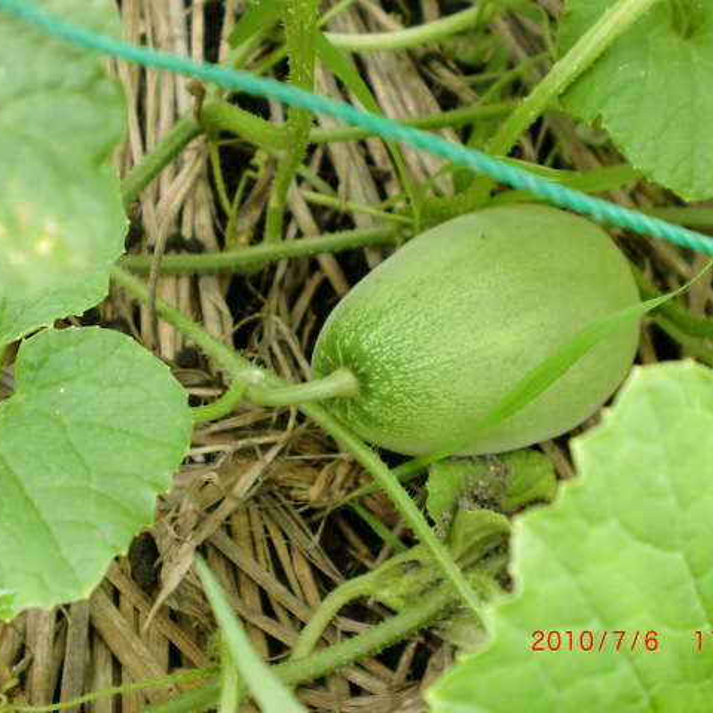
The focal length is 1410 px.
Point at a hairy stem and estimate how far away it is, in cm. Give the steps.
Location: (266, 253)
Opposite edges: (124, 268), (397, 235)
Apparent size = √((397 − 124)² + (268 − 235)²) = 275 px
True size ≈ 11.1 cm
Depth = focal length × true size ÷ apparent size = 1410 × 11.1 ÷ 275 = 56.9 cm
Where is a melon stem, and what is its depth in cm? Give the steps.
Location: (303, 389)
Opposite edges: (245, 395), (357, 383)
Apparent size = √((357 − 245)² + (395 − 383)²) = 113 px
True size ≈ 4.0 cm
Depth = focal length × true size ÷ apparent size = 1410 × 4.0 ÷ 113 = 49.9 cm
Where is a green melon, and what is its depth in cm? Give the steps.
Location: (479, 330)
Opposite edges: (327, 401), (627, 271)
Apparent size = √((627 − 327)² + (401 − 271)²) = 327 px
True size ≈ 12.0 cm
Depth = focal length × true size ÷ apparent size = 1410 × 12.0 ÷ 327 = 51.7 cm
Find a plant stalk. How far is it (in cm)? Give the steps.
Location: (329, 427)
Opposite edges: (115, 266), (483, 611)
Apparent size = √((483 − 115)² + (611 − 266)²) = 504 px
True size ≈ 18.0 cm
Depth = focal length × true size ÷ apparent size = 1410 × 18.0 ÷ 504 = 50.4 cm
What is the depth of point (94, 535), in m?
0.41
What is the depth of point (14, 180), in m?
0.35
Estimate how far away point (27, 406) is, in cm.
43.7
